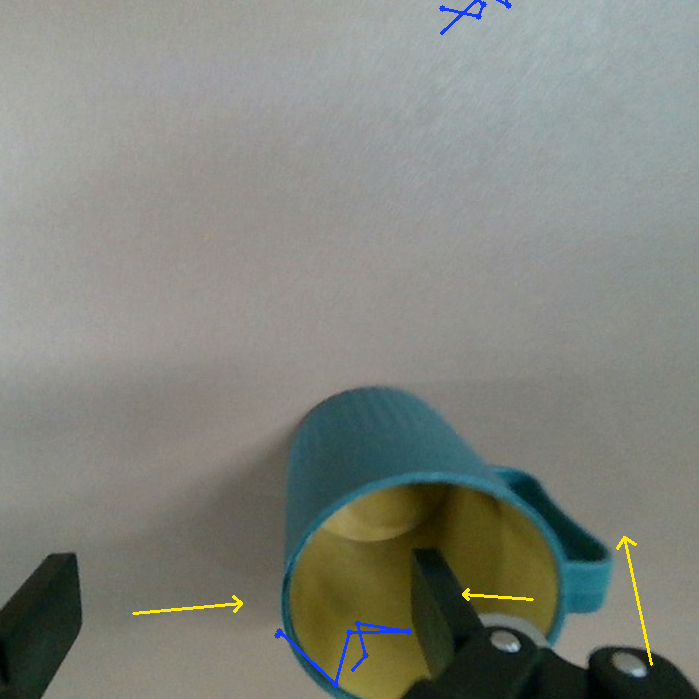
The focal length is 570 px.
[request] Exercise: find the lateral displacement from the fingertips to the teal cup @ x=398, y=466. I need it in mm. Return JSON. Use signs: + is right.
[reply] {"right_mm": 43}
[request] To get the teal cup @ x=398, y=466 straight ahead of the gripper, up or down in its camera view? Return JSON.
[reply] {"value": "up"}
